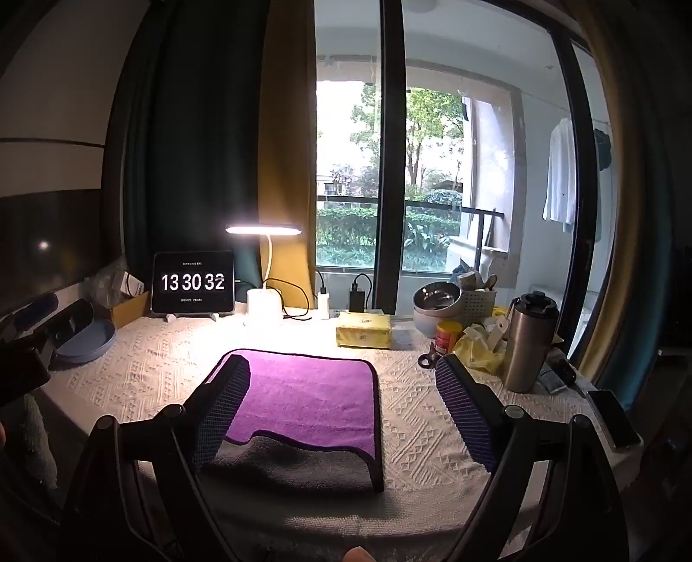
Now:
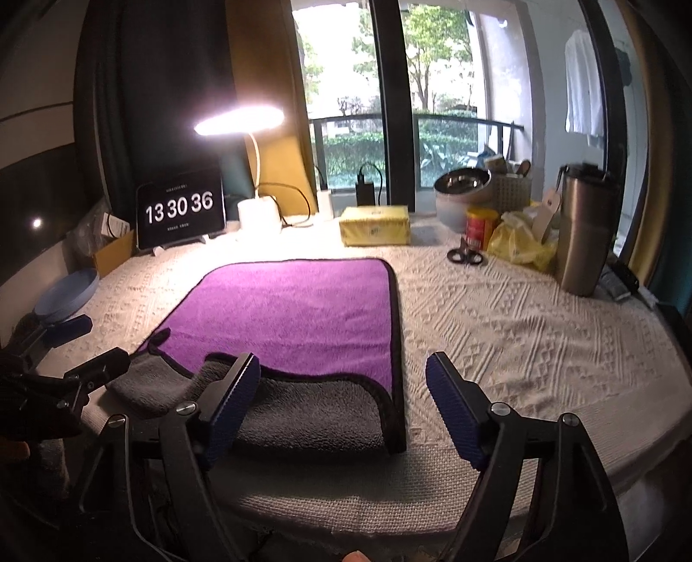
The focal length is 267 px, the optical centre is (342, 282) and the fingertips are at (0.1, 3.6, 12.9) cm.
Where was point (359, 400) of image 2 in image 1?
[355, 462]
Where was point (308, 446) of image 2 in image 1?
[328, 487]
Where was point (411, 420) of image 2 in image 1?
[386, 475]
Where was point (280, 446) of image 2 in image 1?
[311, 488]
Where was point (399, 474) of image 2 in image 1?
[379, 504]
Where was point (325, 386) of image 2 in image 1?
[333, 454]
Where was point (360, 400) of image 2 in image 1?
[356, 463]
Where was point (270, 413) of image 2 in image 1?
[301, 469]
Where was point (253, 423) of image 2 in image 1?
[291, 475]
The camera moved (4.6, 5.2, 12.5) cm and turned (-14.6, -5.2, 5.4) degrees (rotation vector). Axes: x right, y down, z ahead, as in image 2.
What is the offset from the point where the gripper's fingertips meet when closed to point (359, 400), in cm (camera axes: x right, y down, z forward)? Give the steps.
Same point in image 1: (355, 462)
Lens distortion: too large to triangulate
Estimated depth ≈ 17.8 cm
Right of the camera ≈ 1.2 cm
Down from the camera ≈ 8.5 cm
From the fingertips = (right, down, depth) - fingertips = (1.2, 8.5, 17.8) - (0.1, 3.6, 12.9) = (1.1, 4.9, 4.9) cm
Would the fingertips close on that exact spot? no
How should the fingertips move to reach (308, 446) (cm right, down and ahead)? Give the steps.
Same point in image 1: (328, 487)
Lens distortion: too large to triangulate
Estimated depth ≈ 14.1 cm
Right of the camera ≈ -2.1 cm
Down from the camera ≈ 10.1 cm
From the fingertips = (right, down, depth) - fingertips = (-2.1, 10.1, 14.1) - (0.1, 3.6, 12.9) = (-2.2, 6.5, 1.2) cm
Would the fingertips close on that exact spot? no
